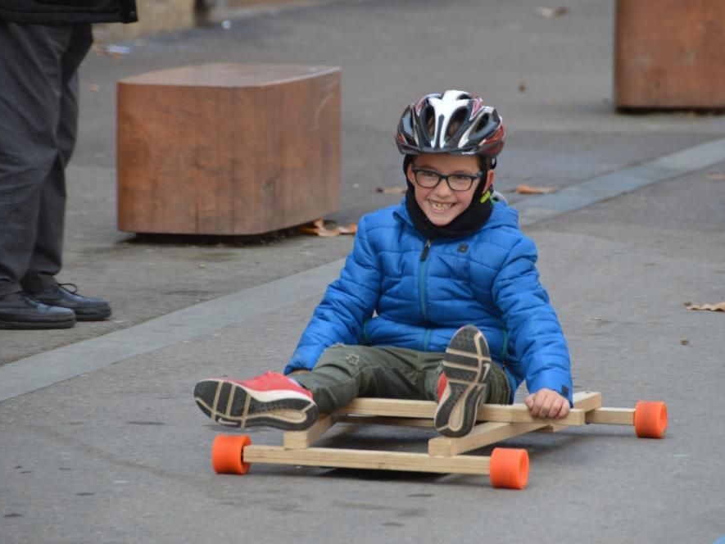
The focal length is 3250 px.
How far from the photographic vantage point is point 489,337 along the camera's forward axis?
9.78m

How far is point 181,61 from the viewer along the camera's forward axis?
104ft

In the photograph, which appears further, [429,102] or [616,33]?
[616,33]

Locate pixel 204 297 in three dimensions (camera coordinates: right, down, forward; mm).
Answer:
(-679, 111, 13932)

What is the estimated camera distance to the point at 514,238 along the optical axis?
976cm

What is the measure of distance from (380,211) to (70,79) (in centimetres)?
328

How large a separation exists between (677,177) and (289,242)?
4624mm

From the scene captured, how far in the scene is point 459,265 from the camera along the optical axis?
9.69 meters

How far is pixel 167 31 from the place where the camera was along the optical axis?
120 feet

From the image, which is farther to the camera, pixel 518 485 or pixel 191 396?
pixel 191 396

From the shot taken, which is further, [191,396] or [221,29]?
[221,29]

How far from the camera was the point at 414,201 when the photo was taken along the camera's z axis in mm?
9843

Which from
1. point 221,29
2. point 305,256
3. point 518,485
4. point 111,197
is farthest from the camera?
point 221,29

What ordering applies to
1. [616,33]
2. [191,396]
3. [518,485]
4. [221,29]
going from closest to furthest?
[518,485], [191,396], [616,33], [221,29]

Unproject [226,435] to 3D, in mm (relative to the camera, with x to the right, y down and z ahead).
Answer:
(-393, 473, 9384)

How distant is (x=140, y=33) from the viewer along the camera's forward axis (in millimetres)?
35791

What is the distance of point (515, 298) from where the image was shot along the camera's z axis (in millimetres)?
9491

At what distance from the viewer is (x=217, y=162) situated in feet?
52.4

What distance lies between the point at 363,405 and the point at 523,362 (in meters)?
0.49

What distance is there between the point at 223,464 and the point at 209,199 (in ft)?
23.4

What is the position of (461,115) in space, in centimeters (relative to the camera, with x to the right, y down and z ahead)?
(30, -47, 976)

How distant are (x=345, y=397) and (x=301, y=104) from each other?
7.31 metres

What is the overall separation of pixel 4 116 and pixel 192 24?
2571cm
